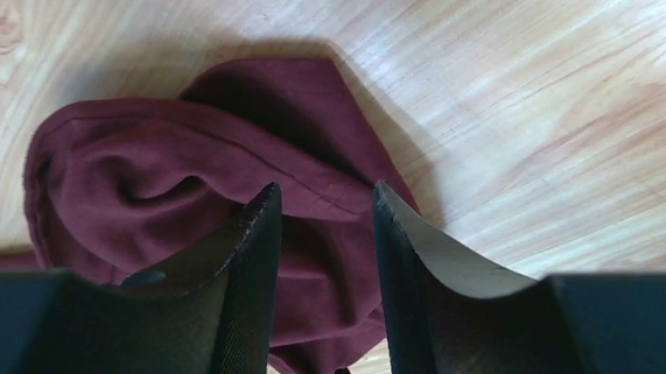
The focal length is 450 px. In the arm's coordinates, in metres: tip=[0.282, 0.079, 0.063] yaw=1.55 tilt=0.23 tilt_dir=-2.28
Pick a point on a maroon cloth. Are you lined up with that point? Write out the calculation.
Maroon cloth: pixel (132, 178)
Where the gripper would land: (344, 129)
Error right in the picture ≈ -0.077 m
Error up in the picture ≈ -0.012 m
Picture right, in the arm's axes = (cos(yaw), sin(yaw)) = (cos(1.55), sin(1.55)) = (0.021, 1.000)
Picture up, in the arm's axes = (-sin(yaw), cos(yaw)) = (-1.000, 0.021)
Move = error right × picture right + error up × picture up = -0.077 × (0.021, 1.000) + (-0.012) × (-1.000, 0.021) = (0.010, -0.077) m
Target = tip + move = (0.282, 0.079) + (0.010, -0.077) = (0.292, 0.002) m
Length of the move = √(0.010² + (-0.077)²) = 0.078 m
Lined up (within 0.02 m)? 0.078 ≥ 0.02, so no
